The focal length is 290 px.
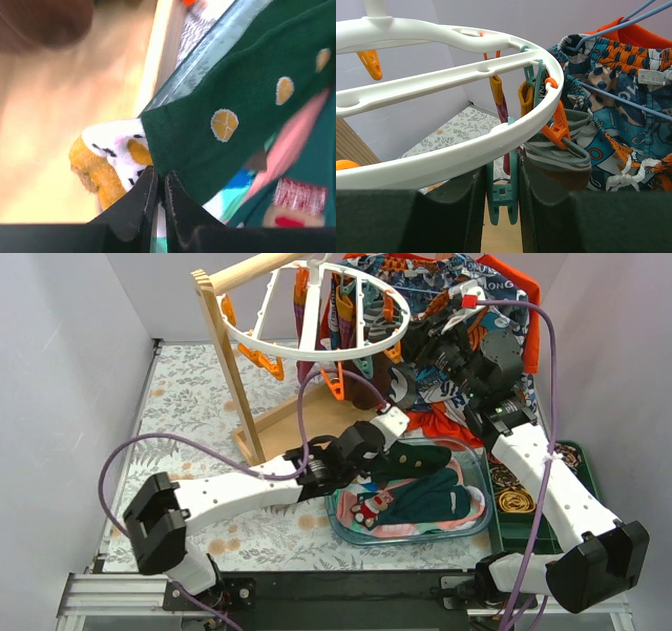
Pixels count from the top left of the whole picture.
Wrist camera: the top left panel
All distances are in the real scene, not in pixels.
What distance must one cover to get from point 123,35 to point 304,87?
8.65 inches

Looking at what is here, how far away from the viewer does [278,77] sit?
18.7cm

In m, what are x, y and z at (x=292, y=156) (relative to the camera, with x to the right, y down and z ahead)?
(0.106, 0.026, 0.249)

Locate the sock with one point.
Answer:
(258, 98)

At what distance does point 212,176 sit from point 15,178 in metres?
0.30

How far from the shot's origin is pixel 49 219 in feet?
1.12

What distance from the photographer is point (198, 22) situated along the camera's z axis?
335 mm

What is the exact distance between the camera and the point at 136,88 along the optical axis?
0.34m

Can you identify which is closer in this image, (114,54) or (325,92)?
(325,92)

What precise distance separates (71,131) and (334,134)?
0.27 m

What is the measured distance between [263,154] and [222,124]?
11.4cm

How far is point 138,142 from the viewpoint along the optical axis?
140 mm

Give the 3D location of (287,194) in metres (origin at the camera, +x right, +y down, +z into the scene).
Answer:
(0.092, 0.052, 0.226)

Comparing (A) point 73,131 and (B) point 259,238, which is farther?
(A) point 73,131

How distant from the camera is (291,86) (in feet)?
0.65

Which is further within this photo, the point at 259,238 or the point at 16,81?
the point at 16,81

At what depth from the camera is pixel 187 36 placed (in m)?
0.34

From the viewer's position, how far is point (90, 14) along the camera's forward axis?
251mm
